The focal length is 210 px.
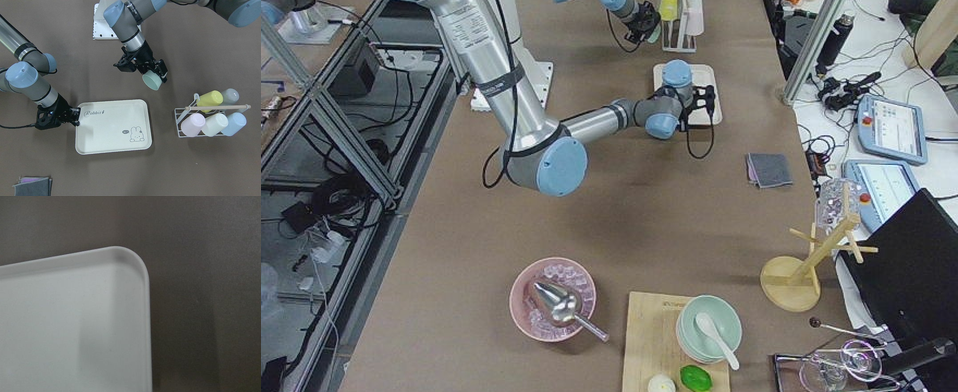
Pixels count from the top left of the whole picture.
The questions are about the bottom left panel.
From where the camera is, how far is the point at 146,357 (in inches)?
7.08

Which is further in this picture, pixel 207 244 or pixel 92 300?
pixel 92 300

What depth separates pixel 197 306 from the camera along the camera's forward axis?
0.588ft

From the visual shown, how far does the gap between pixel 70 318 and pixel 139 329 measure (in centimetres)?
7.8

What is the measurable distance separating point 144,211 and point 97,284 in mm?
93

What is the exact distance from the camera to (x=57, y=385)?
204 millimetres

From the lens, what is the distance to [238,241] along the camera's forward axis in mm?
179

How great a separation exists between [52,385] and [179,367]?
12.7 cm

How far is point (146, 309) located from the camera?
187 mm

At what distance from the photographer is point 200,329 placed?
0.17 meters

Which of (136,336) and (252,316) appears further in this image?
(136,336)

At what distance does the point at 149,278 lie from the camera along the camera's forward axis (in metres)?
0.20

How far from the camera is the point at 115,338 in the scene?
0.20 meters

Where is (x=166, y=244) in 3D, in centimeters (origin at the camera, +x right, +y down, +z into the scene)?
(3.5, -4.8, 20.2)

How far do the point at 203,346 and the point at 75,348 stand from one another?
123 millimetres

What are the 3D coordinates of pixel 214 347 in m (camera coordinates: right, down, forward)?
(0.068, 0.044, 0.168)

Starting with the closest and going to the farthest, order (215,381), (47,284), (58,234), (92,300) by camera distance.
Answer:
(215,381) → (92,300) → (47,284) → (58,234)
